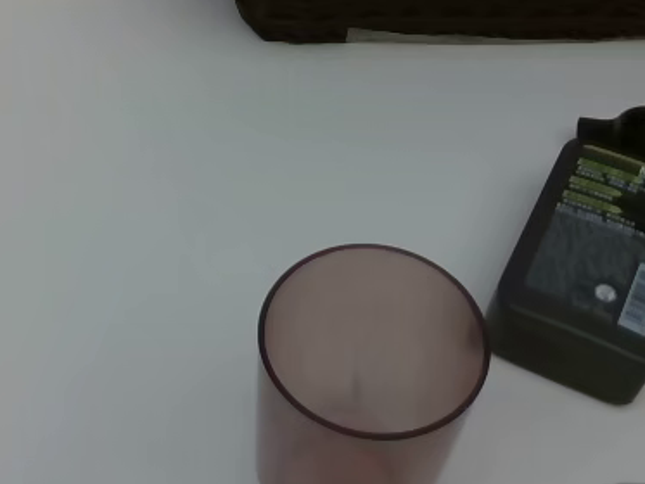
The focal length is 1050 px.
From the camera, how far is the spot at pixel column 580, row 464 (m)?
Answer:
0.388 m
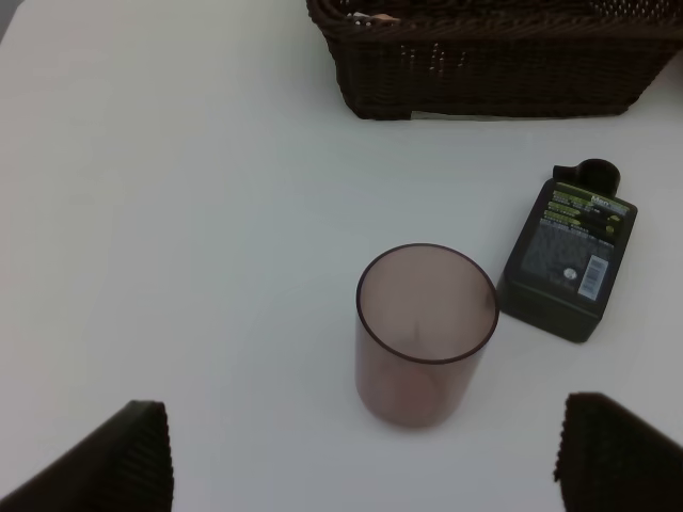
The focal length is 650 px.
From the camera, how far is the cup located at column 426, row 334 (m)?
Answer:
0.365 m
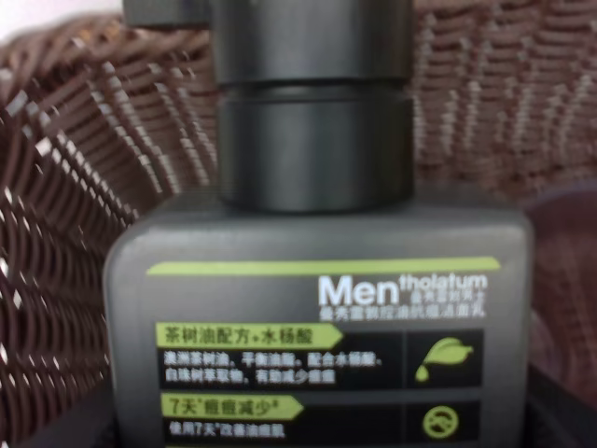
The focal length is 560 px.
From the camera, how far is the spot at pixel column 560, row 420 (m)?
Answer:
0.104 m
